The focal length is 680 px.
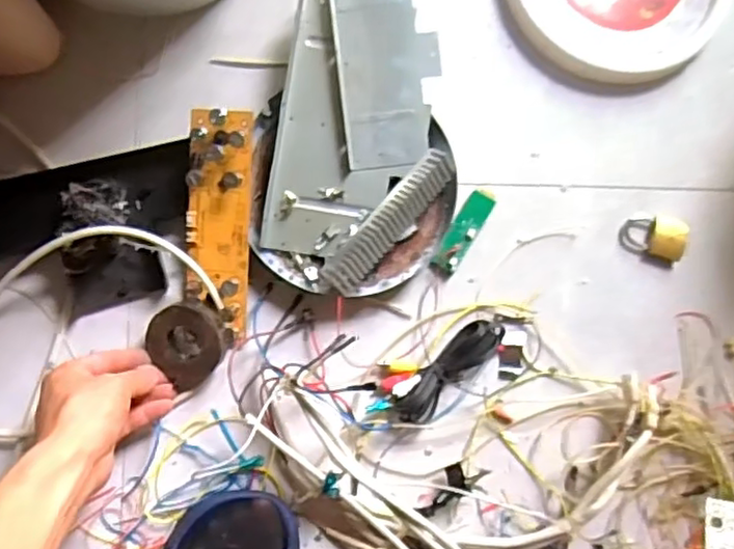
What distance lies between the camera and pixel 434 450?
619 millimetres

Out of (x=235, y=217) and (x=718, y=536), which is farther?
(x=235, y=217)

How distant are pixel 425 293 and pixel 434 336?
41mm

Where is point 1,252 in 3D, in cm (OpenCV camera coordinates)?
(-31.8, -1.9, 59.3)

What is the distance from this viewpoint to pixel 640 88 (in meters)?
0.663

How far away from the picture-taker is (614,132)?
26.13 inches

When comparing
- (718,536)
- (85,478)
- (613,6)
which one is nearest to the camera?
(718,536)

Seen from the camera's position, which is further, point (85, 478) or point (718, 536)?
point (85, 478)

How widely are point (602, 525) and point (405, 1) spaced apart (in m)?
0.501

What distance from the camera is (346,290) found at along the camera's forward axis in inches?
23.62

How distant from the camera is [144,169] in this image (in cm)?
63.2

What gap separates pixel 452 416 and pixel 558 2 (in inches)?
15.69

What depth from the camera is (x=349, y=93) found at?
24.00 inches

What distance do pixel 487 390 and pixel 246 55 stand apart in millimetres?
381

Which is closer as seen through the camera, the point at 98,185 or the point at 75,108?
the point at 98,185

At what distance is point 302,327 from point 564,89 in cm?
34.0

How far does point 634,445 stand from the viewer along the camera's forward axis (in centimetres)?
59.0

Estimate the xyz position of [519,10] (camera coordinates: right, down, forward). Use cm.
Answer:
(14.4, -24.9, 64.5)

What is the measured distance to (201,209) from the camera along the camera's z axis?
590mm

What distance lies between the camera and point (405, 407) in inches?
23.83

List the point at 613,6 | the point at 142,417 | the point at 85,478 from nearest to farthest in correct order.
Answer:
the point at 85,478, the point at 142,417, the point at 613,6

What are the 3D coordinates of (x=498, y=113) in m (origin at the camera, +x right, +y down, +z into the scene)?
(0.126, -0.153, 0.652)

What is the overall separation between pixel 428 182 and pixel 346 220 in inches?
3.20
